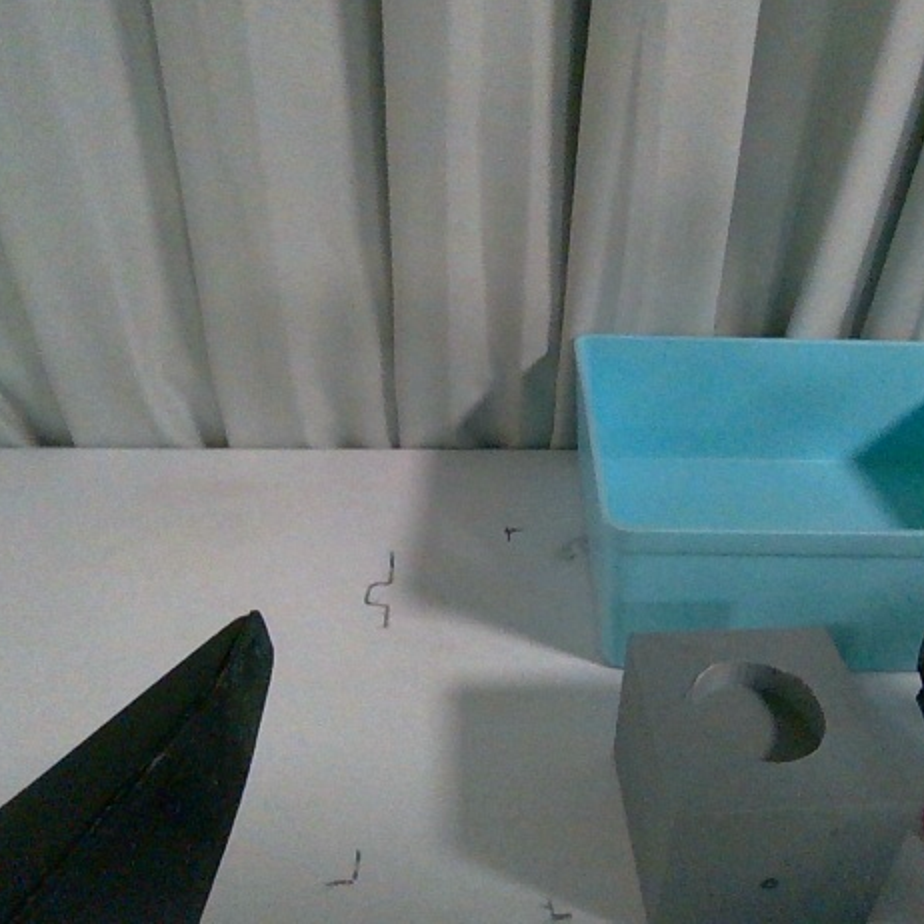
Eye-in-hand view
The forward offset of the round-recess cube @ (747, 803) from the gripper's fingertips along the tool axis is 0.092m.
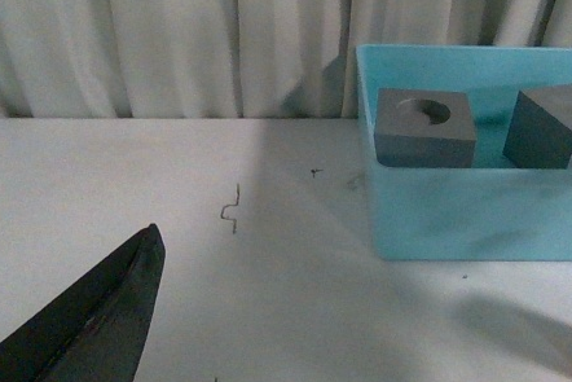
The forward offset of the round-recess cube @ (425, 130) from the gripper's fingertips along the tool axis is 0.307m.
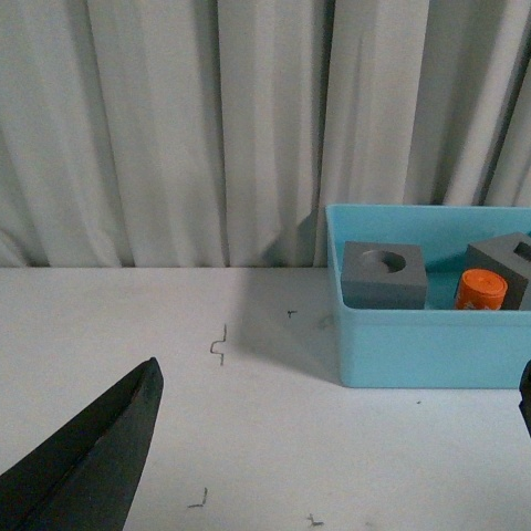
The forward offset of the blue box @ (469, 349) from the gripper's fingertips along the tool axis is 0.238m.
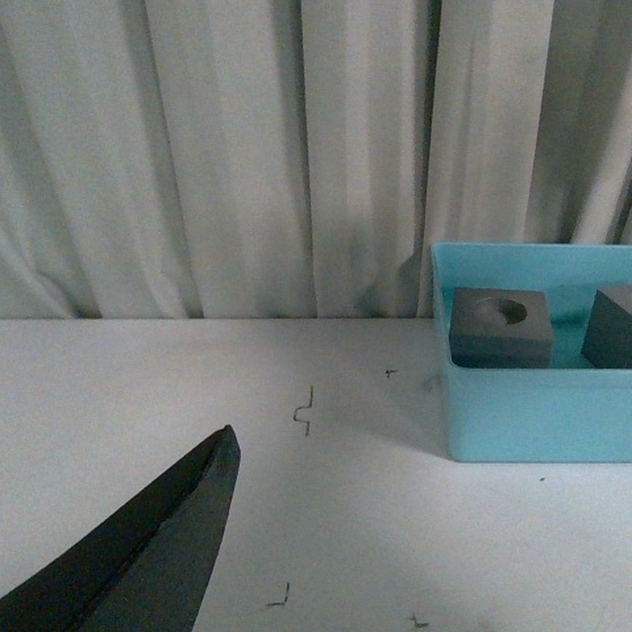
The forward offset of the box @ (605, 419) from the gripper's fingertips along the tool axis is 0.237m.
